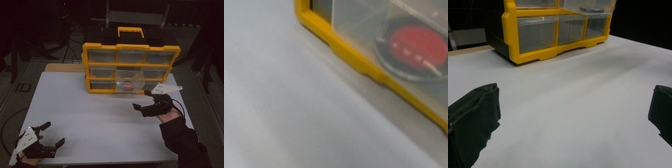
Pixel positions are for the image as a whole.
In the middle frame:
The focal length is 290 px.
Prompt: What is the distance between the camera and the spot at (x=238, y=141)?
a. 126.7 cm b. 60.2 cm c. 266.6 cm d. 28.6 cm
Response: d.

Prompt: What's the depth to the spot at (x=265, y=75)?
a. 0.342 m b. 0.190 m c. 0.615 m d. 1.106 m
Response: a.

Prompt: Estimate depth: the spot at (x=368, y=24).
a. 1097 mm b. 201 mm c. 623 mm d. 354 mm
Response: b.

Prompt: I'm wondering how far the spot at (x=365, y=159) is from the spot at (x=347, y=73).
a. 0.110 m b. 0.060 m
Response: a.

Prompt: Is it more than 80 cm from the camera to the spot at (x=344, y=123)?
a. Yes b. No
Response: b.

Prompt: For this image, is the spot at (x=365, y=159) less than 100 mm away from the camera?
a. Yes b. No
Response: b.

